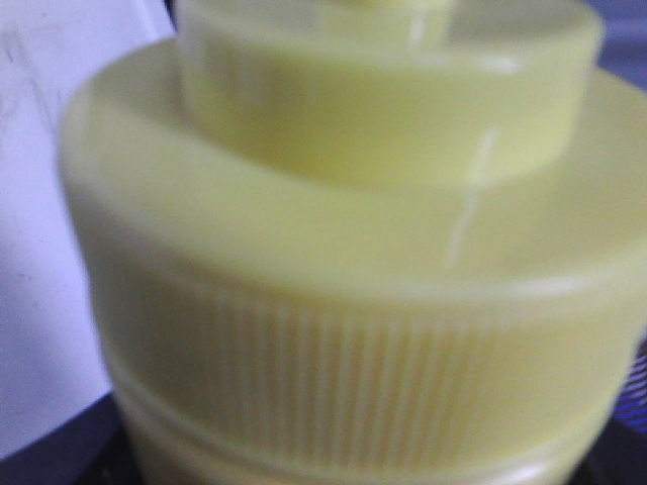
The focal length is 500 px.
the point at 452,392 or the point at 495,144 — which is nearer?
the point at 452,392

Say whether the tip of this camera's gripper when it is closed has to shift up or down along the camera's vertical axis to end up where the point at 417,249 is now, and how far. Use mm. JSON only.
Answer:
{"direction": "up", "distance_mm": 28}

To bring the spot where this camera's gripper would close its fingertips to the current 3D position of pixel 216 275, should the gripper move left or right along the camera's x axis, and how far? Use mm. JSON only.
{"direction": "left", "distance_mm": 20}

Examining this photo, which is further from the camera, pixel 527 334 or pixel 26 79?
pixel 26 79

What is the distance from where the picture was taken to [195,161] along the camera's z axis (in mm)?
133

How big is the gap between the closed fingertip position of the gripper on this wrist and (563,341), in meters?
0.059

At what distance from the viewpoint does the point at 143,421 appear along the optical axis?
0.212 feet

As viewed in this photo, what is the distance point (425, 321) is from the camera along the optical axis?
0.254ft

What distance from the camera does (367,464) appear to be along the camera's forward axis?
70 millimetres

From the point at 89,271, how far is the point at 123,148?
0.144 ft

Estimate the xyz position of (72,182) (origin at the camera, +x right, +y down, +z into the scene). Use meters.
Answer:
(-0.070, -0.014, 0.142)

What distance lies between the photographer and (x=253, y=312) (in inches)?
3.06

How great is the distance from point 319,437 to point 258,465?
3.0 centimetres

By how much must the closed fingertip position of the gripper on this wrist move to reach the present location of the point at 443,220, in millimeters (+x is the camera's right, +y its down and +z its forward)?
(30, -35, 18)

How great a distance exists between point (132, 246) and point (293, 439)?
49 mm

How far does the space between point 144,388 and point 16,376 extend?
22.7 centimetres

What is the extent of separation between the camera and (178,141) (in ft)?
0.474

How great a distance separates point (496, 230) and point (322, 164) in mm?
58

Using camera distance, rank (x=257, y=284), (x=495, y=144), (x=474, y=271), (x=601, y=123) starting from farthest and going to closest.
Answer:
1. (x=601, y=123)
2. (x=495, y=144)
3. (x=474, y=271)
4. (x=257, y=284)

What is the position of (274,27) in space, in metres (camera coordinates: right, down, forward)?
(-0.017, -0.073, 0.180)

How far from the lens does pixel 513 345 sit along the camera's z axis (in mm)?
76

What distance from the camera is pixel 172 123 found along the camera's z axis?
156mm

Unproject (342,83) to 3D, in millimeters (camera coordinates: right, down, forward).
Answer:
(7, -50, 170)

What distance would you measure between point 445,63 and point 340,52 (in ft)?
0.146

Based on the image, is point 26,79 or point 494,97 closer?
point 494,97

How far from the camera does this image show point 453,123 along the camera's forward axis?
190 mm

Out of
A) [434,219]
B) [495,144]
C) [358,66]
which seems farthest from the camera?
[495,144]
